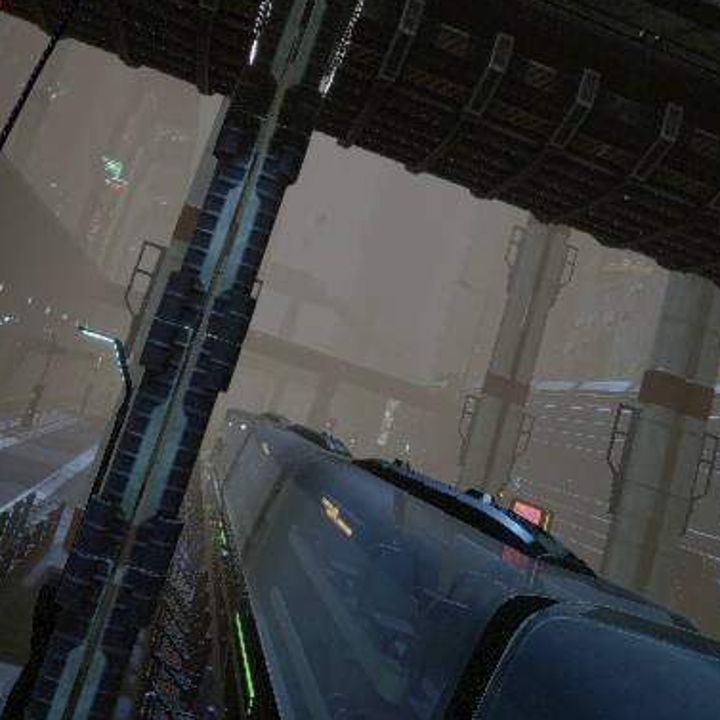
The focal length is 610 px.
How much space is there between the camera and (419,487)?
8.40 m

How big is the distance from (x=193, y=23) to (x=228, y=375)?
4966 mm

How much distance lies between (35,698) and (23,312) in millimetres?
40139

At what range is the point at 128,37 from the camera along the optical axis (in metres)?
8.90

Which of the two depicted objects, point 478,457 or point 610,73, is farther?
point 478,457

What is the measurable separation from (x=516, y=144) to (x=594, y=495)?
121 feet

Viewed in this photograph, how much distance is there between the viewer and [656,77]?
8.97m

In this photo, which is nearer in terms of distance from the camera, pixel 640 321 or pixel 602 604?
pixel 602 604

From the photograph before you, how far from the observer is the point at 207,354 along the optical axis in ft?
25.2

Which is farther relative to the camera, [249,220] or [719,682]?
[249,220]

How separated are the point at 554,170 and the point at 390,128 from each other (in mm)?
2676

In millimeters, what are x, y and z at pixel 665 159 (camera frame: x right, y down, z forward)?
(4410, -2980, 9432)

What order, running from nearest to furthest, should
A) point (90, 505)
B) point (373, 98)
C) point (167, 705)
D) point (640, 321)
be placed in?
point (90, 505) < point (373, 98) < point (167, 705) < point (640, 321)

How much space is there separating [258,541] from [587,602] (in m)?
32.9

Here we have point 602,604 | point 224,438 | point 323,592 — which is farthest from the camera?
point 224,438

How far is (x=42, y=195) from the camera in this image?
215 feet

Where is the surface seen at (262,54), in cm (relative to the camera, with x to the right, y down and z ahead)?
(-136, -418, 801)

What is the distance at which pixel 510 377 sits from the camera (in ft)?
102

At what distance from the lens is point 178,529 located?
7571 mm

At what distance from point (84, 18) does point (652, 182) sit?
352 inches

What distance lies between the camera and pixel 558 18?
8495 millimetres

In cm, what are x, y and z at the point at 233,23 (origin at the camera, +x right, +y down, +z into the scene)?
(-177, -468, 808)

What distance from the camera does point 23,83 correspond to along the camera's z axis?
4977cm
